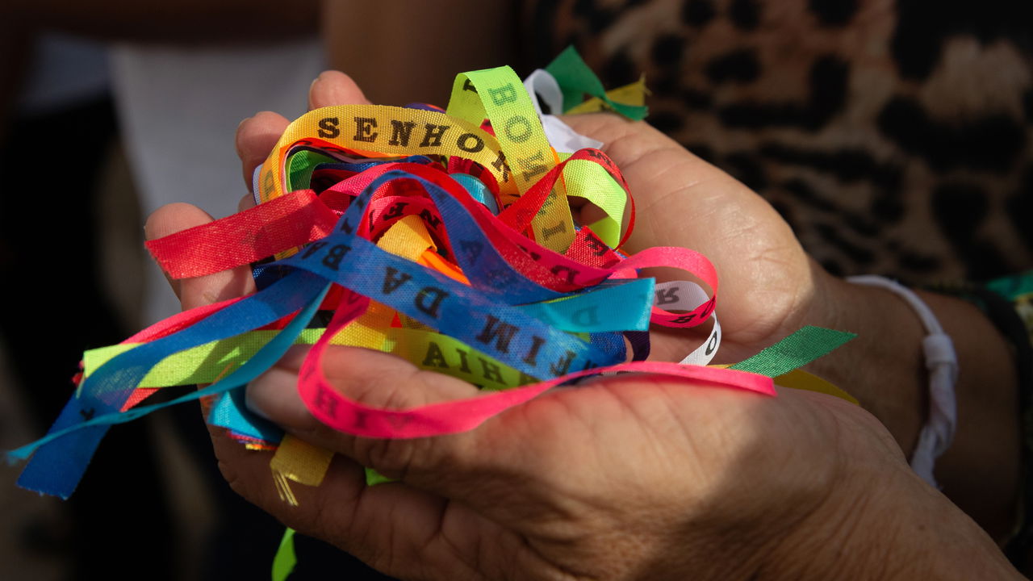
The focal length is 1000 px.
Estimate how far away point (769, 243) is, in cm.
26.9
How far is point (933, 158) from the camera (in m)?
0.311
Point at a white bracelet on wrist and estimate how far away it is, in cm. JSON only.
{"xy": [936, 381], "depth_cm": 28.5}
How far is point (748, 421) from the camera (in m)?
0.195
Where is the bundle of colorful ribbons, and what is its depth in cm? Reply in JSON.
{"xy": [412, 274], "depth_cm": 21.0}
